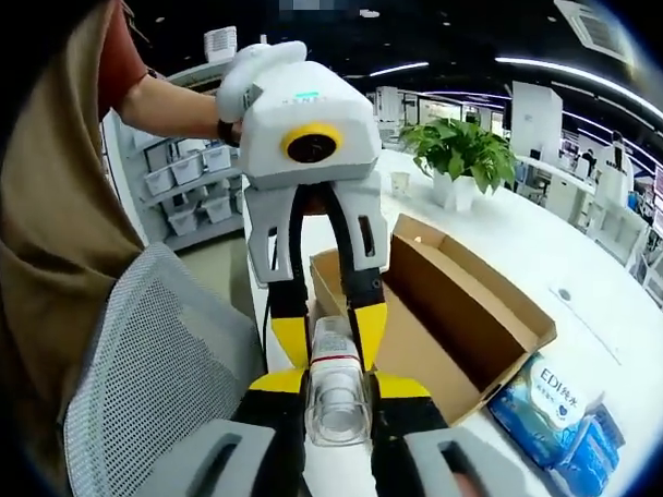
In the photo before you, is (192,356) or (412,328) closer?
(192,356)

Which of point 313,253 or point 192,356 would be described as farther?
point 313,253

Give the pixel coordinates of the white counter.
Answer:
(591, 299)

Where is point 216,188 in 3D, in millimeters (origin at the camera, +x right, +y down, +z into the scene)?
(-1317, -709, 2341)

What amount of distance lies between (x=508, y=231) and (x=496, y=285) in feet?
1.110

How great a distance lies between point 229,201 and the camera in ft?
7.508

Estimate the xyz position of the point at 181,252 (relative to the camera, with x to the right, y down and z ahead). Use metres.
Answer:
(-1.664, 0.016, 2.162)

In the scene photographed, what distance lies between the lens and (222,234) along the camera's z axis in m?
2.399

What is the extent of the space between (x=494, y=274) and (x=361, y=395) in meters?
0.385

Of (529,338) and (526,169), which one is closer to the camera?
(529,338)

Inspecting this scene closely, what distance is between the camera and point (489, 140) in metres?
0.501

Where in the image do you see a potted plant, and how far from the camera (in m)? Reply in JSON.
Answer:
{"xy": [460, 153], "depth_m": 0.531}

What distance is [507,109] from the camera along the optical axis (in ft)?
11.163

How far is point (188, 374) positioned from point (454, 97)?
22.747 feet

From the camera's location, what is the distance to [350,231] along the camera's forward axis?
0.455 ft

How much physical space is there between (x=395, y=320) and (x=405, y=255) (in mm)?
107

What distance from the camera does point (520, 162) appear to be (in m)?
2.716

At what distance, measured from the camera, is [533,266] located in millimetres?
400

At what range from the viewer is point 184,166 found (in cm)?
175.3
